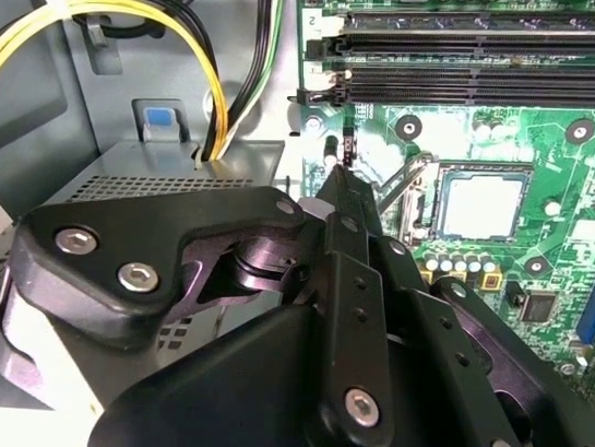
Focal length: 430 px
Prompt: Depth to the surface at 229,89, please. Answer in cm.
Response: around 20.4 cm

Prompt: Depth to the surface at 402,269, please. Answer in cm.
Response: around 11.9 cm

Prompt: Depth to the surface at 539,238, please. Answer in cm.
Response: around 21.6 cm

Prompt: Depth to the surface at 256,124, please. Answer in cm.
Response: around 21.1 cm

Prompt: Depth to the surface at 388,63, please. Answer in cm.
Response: around 17.8 cm

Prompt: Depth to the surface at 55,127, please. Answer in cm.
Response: around 20.0 cm

